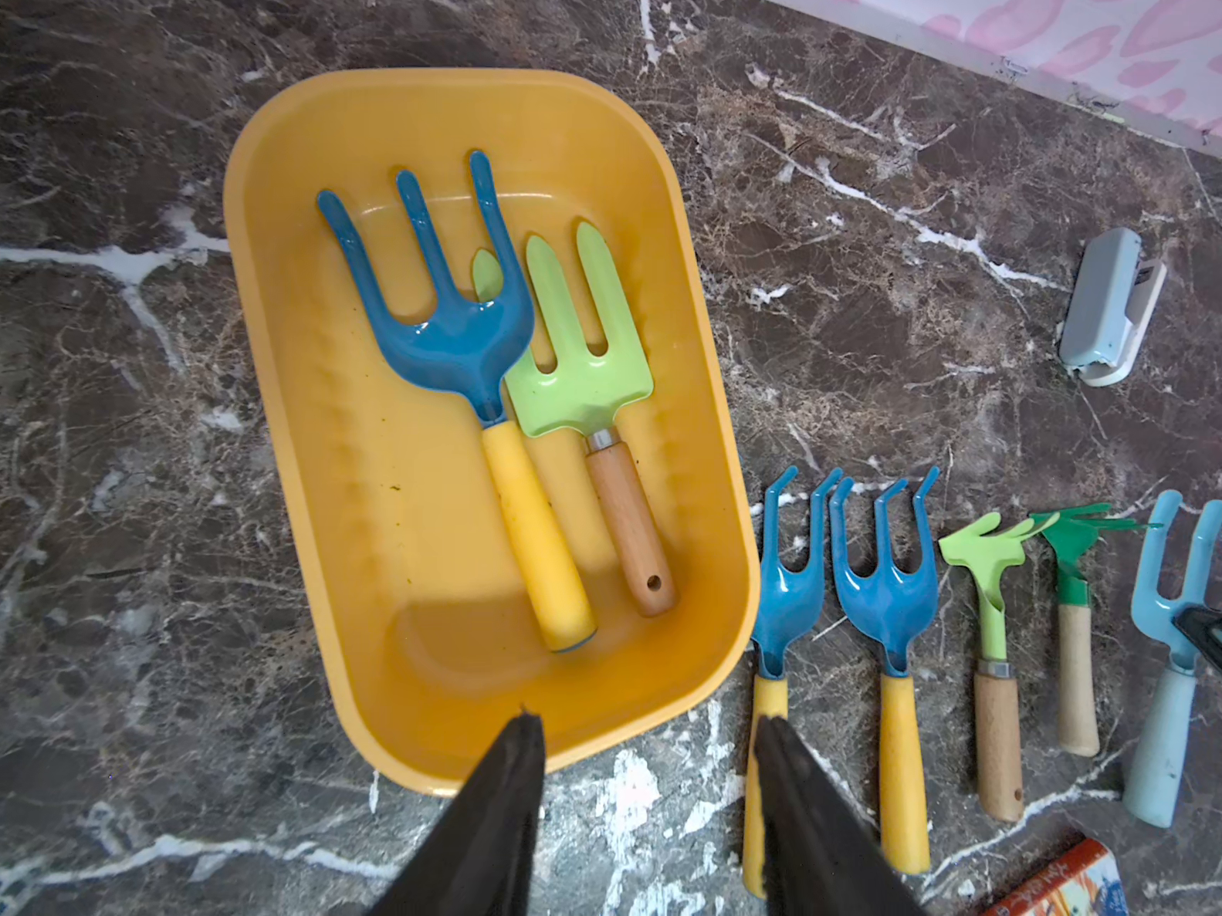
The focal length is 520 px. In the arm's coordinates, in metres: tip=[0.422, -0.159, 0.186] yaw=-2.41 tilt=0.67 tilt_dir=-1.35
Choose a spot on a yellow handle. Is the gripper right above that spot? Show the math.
Yellow handle: at (539, 539)
Where the gripper would land: (530, 603)
Error right in the picture ~ 0.003 m
Error up in the picture ~ 0.027 m
Picture right, in the arm's axes = (cos(yaw), sin(yaw)) = (cos(-2.41), sin(-2.41)) = (-0.744, -0.668)
Picture up, in the arm's axes = (-sin(yaw), cos(yaw)) = (0.668, -0.744)
Move = error right * picture right + error up * picture up = 0.003 * (-0.744, -0.668) + 0.027 * (0.668, -0.744) = (0.016, -0.022) m
Target = tip + move = (0.422, -0.159) + (0.016, -0.022) = (0.438, -0.181) m
Distance to move = sqrt(0.016**2 + (-0.022)**2) = 0.027 m
Lined up (within 0.02 m)? 0.027 >= 0.02, so no
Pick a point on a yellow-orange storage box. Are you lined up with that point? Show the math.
Yellow-orange storage box: at (374, 512)
Where the gripper would land: (530, 603)
Error right in the picture ~ -0.067 m
Error up in the picture ~ 0.039 m
Picture right, in the arm's axes = (cos(yaw), sin(yaw)) = (cos(-2.41), sin(-2.41)) = (-0.744, -0.668)
Picture up, in the arm's axes = (-sin(yaw), cos(yaw)) = (0.668, -0.744)
Move = error right * picture right + error up * picture up = -0.067 * (-0.744, -0.668) + 0.039 * (0.668, -0.744) = (0.076, 0.016) m
Target = tip + move = (0.422, -0.159) + (0.076, 0.016) = (0.498, -0.143) m
Distance to move = sqrt(0.076**2 + 0.016**2) = 0.078 m
Lined up (within 0.02 m)? 0.078 >= 0.02, so no
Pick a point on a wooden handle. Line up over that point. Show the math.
Wooden handle: at (581, 375)
Where the gripper would land: (530, 603)
Error right in the picture ~ 0.022 m
Error up in the picture ~ 0.101 m
Picture right, in the arm's axes = (cos(yaw), sin(yaw)) = (cos(-2.41), sin(-2.41)) = (-0.744, -0.668)
Picture up, in the arm's axes = (-sin(yaw), cos(yaw)) = (0.668, -0.744)
Move = error right * picture right + error up * picture up = 0.022 * (-0.744, -0.668) + 0.101 * (0.668, -0.744) = (0.051, -0.090) m
Target = tip + move = (0.422, -0.159) + (0.051, -0.090) = (0.473, -0.249) m
Distance to move = sqrt(0.051**2 + (-0.090)**2) = 0.103 m
Lined up before the move (within 0.02 m)? 0.103 >= 0.02, so no
